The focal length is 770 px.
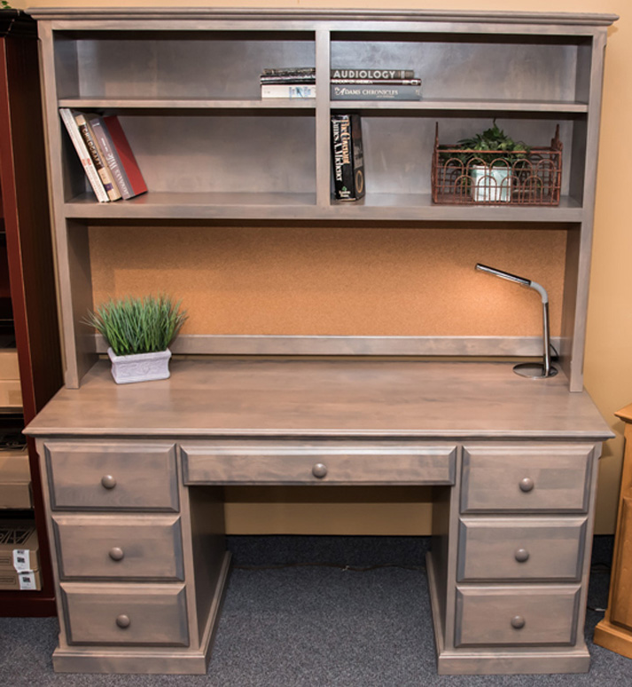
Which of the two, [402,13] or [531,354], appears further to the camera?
[531,354]

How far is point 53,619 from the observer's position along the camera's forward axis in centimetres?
253

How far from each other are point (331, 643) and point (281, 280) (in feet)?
3.82

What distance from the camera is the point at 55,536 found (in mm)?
2172

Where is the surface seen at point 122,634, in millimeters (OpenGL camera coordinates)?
(-563, -846, -2256)

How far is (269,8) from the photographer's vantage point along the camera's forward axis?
212cm

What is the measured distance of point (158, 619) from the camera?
2.24m

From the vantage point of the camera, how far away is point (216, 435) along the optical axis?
2.08 m

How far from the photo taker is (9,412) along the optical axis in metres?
2.53

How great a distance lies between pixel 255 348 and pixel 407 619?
101 centimetres

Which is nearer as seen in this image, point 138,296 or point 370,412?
point 370,412

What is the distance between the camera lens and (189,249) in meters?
2.56

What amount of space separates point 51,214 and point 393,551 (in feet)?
5.50

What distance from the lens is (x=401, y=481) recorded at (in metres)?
2.13

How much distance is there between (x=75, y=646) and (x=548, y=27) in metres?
2.22

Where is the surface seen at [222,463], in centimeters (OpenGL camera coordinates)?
(-25, -33, -211)

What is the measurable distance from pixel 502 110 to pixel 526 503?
1.09 metres

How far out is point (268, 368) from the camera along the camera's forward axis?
255 cm

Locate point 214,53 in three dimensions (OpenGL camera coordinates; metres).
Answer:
(-0.31, 0.89, -2.38)

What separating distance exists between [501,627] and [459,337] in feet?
2.99

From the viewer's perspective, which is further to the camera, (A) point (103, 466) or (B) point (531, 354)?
(B) point (531, 354)
